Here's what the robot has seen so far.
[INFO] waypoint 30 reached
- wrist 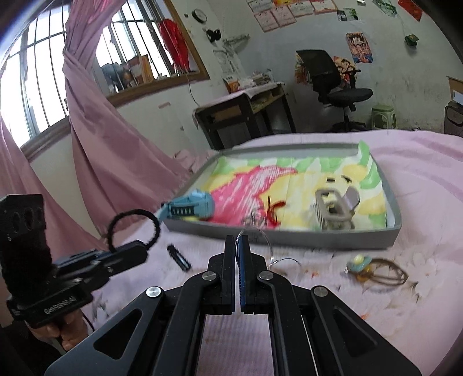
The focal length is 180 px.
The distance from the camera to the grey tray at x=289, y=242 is 19 centimeters.
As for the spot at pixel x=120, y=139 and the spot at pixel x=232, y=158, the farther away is the spot at pixel x=120, y=139.
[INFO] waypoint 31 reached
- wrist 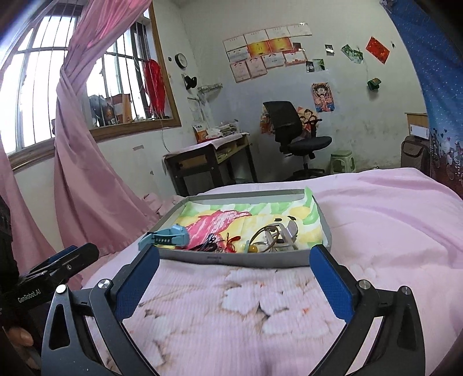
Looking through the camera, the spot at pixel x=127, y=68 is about 90 centimeters away.
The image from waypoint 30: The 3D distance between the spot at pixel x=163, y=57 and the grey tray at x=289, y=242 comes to 139 centimeters.
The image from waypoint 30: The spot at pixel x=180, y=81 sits 97 centimeters from the camera.
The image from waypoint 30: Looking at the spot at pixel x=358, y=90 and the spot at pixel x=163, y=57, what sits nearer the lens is the spot at pixel x=163, y=57.
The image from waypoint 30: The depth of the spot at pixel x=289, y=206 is 25 centimeters.
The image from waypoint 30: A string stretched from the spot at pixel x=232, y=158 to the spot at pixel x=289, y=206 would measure 23 centimeters.
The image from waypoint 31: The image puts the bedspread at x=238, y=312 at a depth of 18 centimeters.
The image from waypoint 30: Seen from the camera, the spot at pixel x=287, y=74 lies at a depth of 156 centimeters.
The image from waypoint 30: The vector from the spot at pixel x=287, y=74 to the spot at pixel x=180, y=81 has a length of 126 centimeters.
